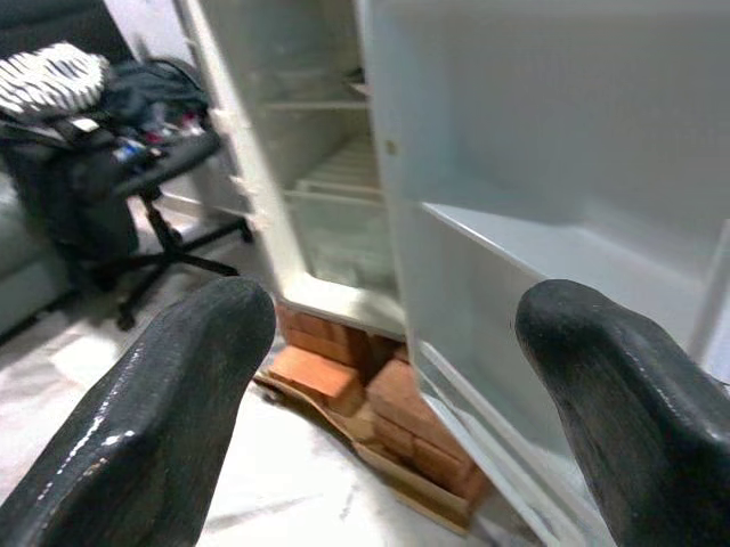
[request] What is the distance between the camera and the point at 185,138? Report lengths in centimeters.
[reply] approx. 131.9 cm
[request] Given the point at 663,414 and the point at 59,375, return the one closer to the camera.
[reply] the point at 663,414
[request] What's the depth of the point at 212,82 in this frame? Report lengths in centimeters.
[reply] approx. 78.1 cm
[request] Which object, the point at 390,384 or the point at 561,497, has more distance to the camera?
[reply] the point at 390,384
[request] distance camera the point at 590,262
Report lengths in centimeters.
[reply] approx. 35.2 cm
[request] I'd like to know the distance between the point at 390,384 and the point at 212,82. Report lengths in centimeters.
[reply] approx. 61.2 cm
